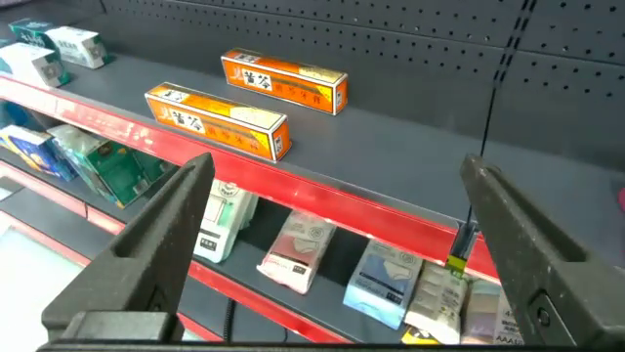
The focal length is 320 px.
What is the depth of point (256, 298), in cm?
67.7
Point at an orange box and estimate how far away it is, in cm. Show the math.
Position in the image: (311, 86)
Edges: (279, 98), (288, 62)
Apparent span = sqrt((288 - 279)^2 + (98 - 62)^2) = 37 px
True span: about 5.1 cm
Depth = focal length * true span / apparent span = 320 * 5.1 / 37 = 44.1 cm
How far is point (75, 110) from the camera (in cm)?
49.4
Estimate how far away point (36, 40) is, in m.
0.58
